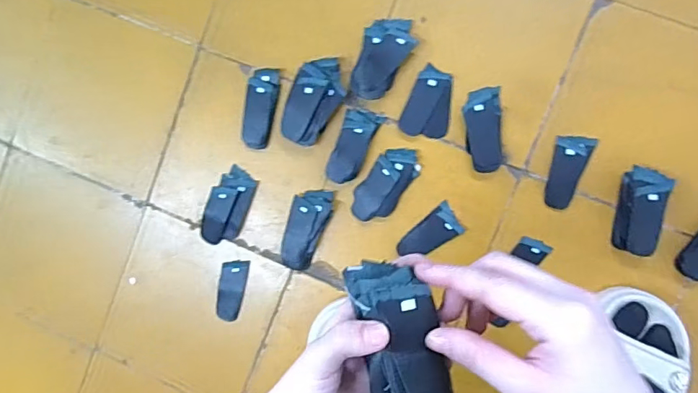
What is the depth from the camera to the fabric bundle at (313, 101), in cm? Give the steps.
Edge pixels: (334, 57), (298, 144)
True span parallel to the image plane ≈ 10.6 cm
Span in pixels = √((334 - 298)² + (144 - 57)²) = 94 px
Focal length ≈ 490 px
Distance from the camera = focal length × true span / span in pixels = 490 × 10.6 / 94 = 55.3 cm
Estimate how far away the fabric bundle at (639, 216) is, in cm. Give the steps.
Edge pixels: (651, 168), (626, 252)
True span parallel to the image plane ≈ 9.2 cm
Span in pixels = √((651 - 626)² + (252 - 168)²) = 88 px
Distance from the camera = focal length × true span / span in pixels = 490 × 9.2 / 88 = 51.2 cm
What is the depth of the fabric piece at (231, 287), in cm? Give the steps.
Edge pixels: (237, 260), (224, 321)
True span parallel to the image plane ≈ 7.6 cm
Span in pixels = √((237 - 224)² + (321 - 260)²) = 62 px
Distance from the camera = focal length × true span / span in pixels = 490 × 7.6 / 62 = 60.1 cm
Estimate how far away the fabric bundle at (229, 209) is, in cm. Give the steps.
Edge pixels: (241, 168), (213, 245)
True span parallel to the image plane ≈ 9.7 cm
Span in pixels = √((241 - 213)² + (245 - 168)²) = 82 px
Distance from the camera = focal length × true span / span in pixels = 490 × 9.7 / 82 = 58.0 cm
